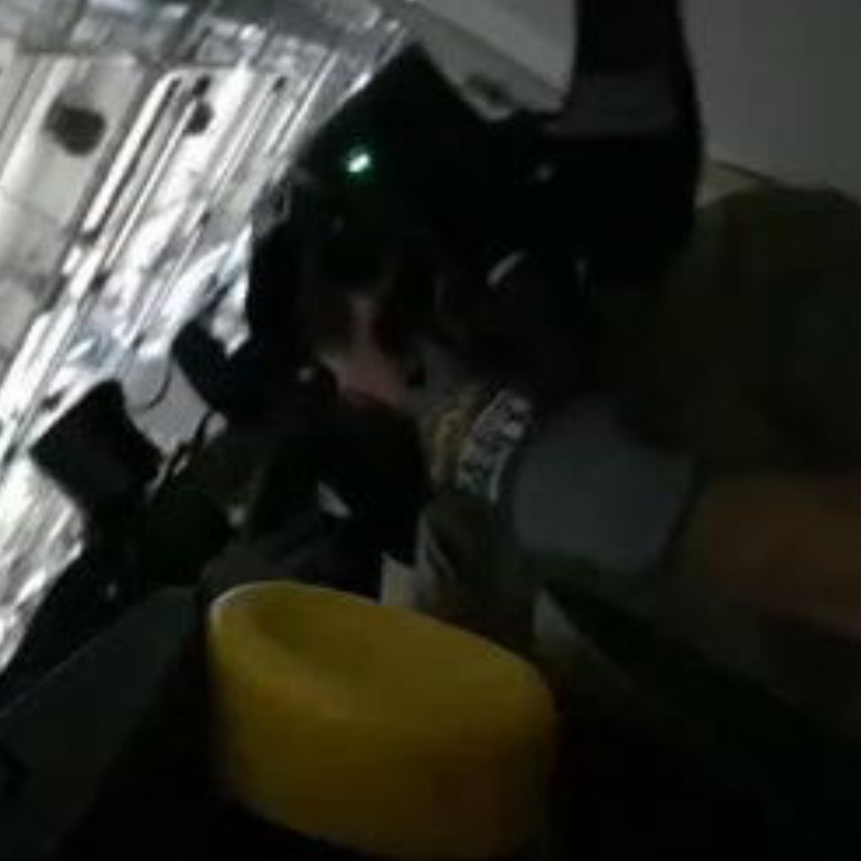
the yellow cap grip opening	2.7 centimeters
the yellow cap camera distance	8.7 centimeters
